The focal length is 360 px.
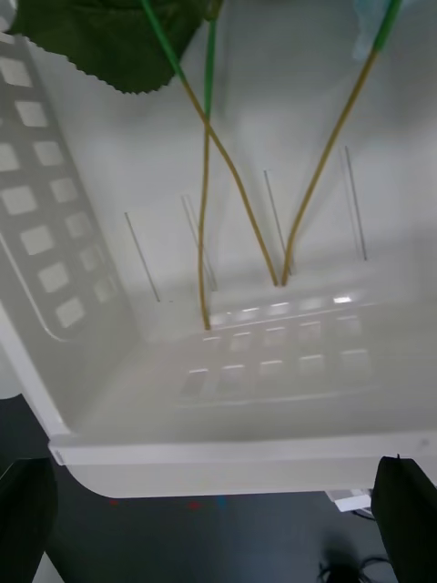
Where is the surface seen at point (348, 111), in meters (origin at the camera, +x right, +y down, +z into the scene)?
(0.076, -0.104, 0.203)

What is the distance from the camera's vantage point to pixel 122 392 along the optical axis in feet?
0.808

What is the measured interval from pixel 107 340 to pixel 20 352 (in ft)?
0.222

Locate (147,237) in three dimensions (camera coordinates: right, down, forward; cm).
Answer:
(-5.1, -4.1, 26.8)

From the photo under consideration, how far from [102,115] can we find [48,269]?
111mm

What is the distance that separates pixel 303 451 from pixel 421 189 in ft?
0.544

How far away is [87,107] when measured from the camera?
0.241m

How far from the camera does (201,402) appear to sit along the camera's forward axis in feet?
0.699

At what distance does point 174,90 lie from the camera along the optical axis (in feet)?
0.740

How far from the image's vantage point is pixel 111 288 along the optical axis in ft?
0.904

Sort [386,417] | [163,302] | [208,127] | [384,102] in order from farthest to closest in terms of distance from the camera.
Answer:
[163,302], [208,127], [384,102], [386,417]

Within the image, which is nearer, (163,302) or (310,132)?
(310,132)

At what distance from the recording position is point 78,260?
24.9cm

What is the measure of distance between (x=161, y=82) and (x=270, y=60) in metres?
0.068

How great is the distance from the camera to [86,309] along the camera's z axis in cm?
24.8

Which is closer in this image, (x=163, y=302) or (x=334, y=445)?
(x=334, y=445)

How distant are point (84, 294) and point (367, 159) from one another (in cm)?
20.4

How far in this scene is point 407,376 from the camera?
181 mm

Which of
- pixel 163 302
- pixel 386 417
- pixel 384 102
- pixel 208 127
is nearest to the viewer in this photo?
pixel 386 417

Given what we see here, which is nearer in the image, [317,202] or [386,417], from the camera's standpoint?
[386,417]

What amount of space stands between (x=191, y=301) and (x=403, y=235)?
0.507ft

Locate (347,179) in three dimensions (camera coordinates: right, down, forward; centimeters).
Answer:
(8.1, -7.0, 22.1)

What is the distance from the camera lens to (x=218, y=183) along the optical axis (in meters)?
0.241
